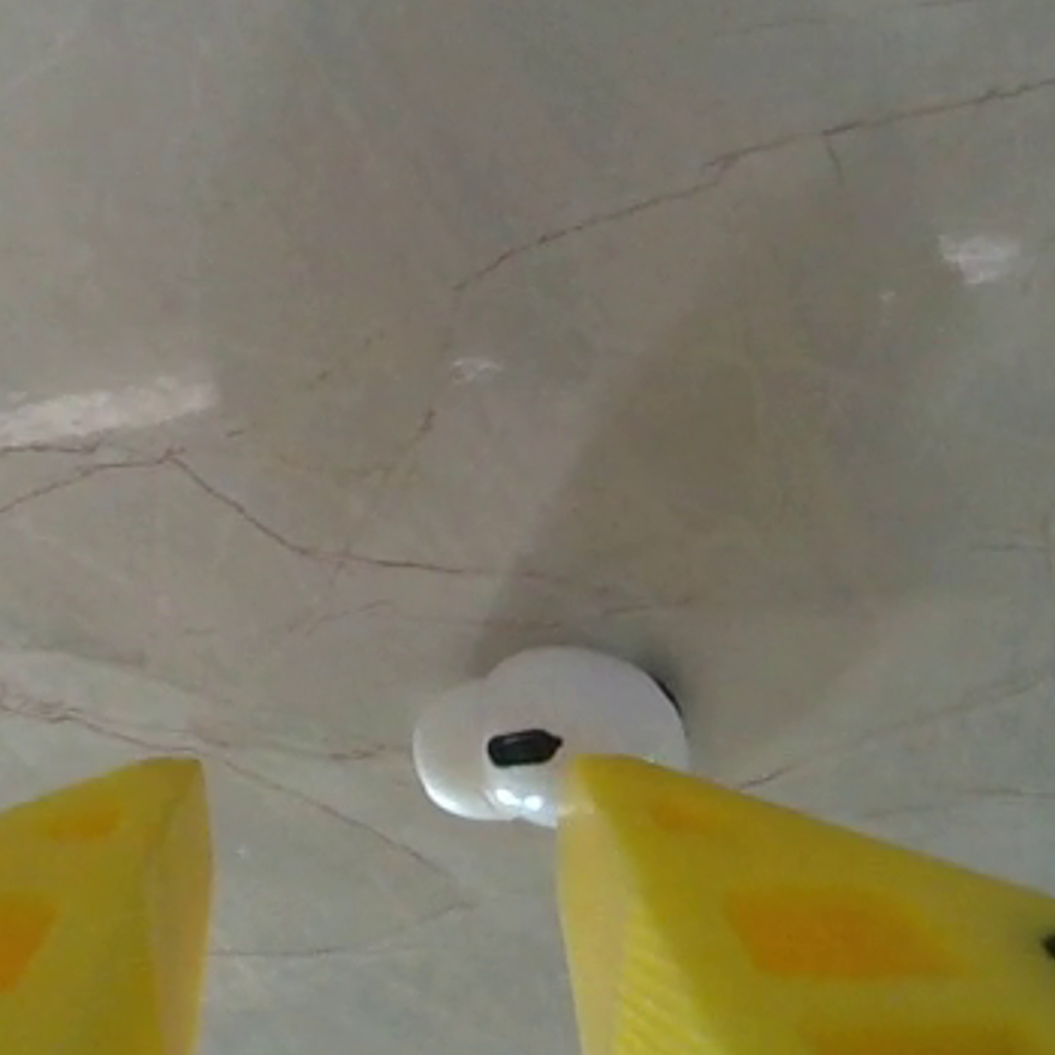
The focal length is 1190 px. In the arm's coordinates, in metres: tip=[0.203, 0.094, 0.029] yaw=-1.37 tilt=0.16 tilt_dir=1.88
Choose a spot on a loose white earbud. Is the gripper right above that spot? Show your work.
Loose white earbud: pixel (544, 736)
Where the gripper would land: (414, 640)
Error right in the image ≈ 0.012 m
Error up in the image ≈ -0.003 m
Image right, in the arm's axes = (cos(yaw), sin(yaw)) = (cos(-1.37), sin(-1.37)) = (0.199, -0.980)
Image up, in the arm's axes = (-sin(yaw), cos(yaw)) = (0.980, 0.199)
Move = error right * image right + error up * image up = 0.012 * (0.199, -0.980) + (-0.003) * (0.980, 0.199) = (-0.001, -0.012) m
New position = tip + move = (0.203, 0.094) + (-0.001, -0.012) = (0.202, 0.082) m
Length of the move = sqrt((-0.001)^2 + (-0.012)^2) = 0.012 m
Lined up (within 0.02 m)? 0.012 < 0.02, so yes
